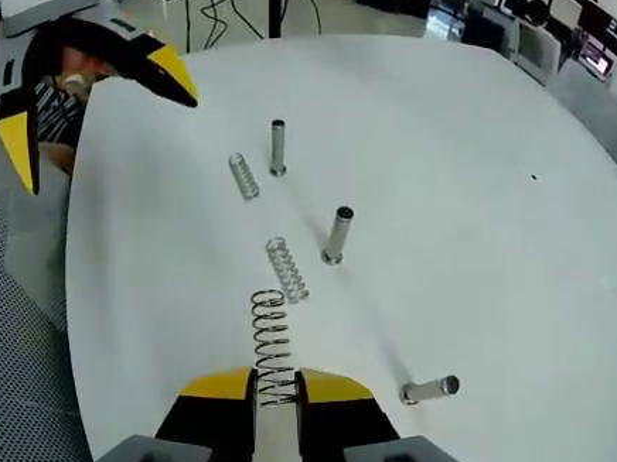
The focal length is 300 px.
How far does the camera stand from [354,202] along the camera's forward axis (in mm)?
295

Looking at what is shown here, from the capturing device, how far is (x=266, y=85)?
1.407 feet

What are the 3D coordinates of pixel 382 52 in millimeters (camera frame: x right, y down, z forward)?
(180, -398, 573)

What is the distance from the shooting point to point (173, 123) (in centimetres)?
35.0

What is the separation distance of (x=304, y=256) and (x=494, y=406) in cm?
21.6

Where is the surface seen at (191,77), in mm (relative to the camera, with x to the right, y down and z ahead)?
(-190, -271, 438)

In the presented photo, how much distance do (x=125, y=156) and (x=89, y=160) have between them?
0.055 m

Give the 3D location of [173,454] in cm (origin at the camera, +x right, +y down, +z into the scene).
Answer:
(-2.9, 5.1, 4.9)

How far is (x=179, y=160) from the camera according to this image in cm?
30.7

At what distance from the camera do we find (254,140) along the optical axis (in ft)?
1.108

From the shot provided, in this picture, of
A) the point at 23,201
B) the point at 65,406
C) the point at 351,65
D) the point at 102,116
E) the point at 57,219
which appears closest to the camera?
the point at 65,406

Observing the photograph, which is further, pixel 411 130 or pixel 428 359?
pixel 411 130

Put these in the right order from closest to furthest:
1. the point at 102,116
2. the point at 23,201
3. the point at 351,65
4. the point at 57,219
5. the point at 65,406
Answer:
the point at 65,406 → the point at 23,201 → the point at 57,219 → the point at 102,116 → the point at 351,65

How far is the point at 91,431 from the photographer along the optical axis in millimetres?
134

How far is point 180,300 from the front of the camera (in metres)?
0.211

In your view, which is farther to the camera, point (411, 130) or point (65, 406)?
point (411, 130)

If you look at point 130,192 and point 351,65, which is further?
point 351,65

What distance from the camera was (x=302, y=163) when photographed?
0.322 metres

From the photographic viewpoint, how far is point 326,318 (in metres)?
0.218

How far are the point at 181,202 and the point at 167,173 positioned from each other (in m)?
0.051

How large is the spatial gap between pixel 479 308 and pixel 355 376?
0.449 ft

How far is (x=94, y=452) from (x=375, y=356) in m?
0.223

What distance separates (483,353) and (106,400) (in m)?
0.304
